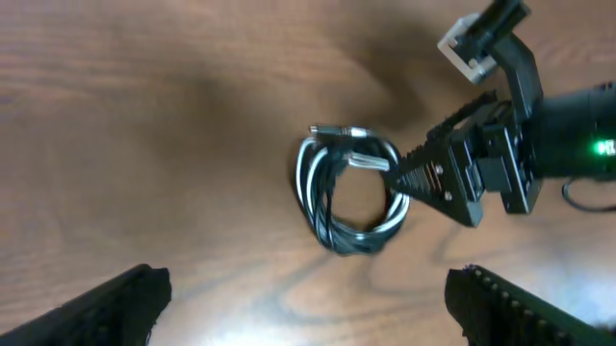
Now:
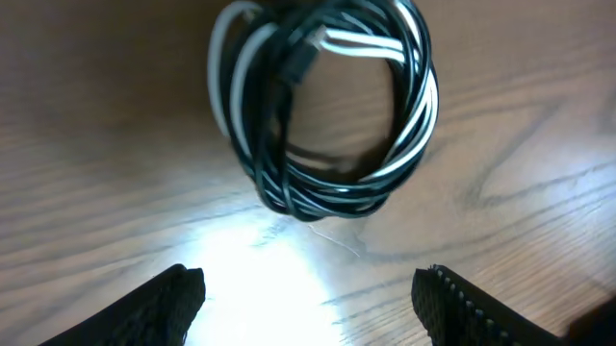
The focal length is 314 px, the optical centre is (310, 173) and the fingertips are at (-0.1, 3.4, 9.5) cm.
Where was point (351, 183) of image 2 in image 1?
[364, 234]
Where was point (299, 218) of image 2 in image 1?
[335, 251]
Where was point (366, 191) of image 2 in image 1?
[372, 240]
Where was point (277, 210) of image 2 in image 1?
[324, 245]
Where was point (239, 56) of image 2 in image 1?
[311, 164]
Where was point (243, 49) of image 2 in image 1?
[313, 160]
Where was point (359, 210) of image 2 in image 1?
[369, 251]
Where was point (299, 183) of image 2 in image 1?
[338, 230]
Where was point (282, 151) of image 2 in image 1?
[329, 213]
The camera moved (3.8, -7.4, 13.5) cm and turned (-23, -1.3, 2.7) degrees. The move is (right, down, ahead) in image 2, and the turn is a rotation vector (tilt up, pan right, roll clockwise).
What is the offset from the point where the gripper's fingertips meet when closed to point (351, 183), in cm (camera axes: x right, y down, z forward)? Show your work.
In image 1: (364, 234)
Lens distortion: small
With the camera's turn undone = (364, 234) rotated by (23, 1.3, -2.7) degrees = (372, 103)
Disparity in y = 103 - 183 = -80 px
Pixels from centre = 103 - 173 = -70 px
Depth = (focal length * move down - pixels from centre * move ahead) / disparity = (314 * (-7.4) - (-70) * 13.5) / (-80) = (-2323.6 - (-945)) / (-80) = -1378.6 / (-80) = 17.2 cm
Right of the camera = (x - centre x) * depth / focal length = (351 - 310) * 17.2 / 314 = 2.2 cm
Down from the camera = (y - centre y) * depth / focal length = (183 - 173) * 17.2 / 314 = 0.5 cm
Offset = (right, down, depth) - fingertips = (2.2, 0.5, 17.2) - (-0.1, 3.4, 9.5) = (2.3, -2.9, 7.7) cm
Would closing now pinch that exact spot? no
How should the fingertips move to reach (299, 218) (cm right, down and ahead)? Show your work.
In image 1: (335, 251)
Lens distortion: small
With the camera's turn undone = (335, 251) rotated by (23, 1.3, -2.7) degrees = (342, 122)
Disparity in y = 122 - 218 = -96 px
Pixels from centre = 122 - 173 = -51 px
Depth = (focal length * move down - pixels from centre * move ahead) / disparity = (314 * (-7.4) - (-51) * 13.5) / (-96) = (-2323.6 - (-688.5)) / (-96) = -1635.1 / (-96) = 17.0 cm
Right of the camera = (x - centre x) * depth / focal length = (299 - 310) * 17.0 / 314 = -0.6 cm
Down from the camera = (y - centre y) * depth / focal length = (218 - 173) * 17.0 / 314 = 2.4 cm
Offset = (right, down, depth) - fingertips = (-0.6, 2.4, 17.0) - (-0.1, 3.4, 9.5) = (-0.5, -1.0, 7.5) cm
Would closing now pinch that exact spot? no
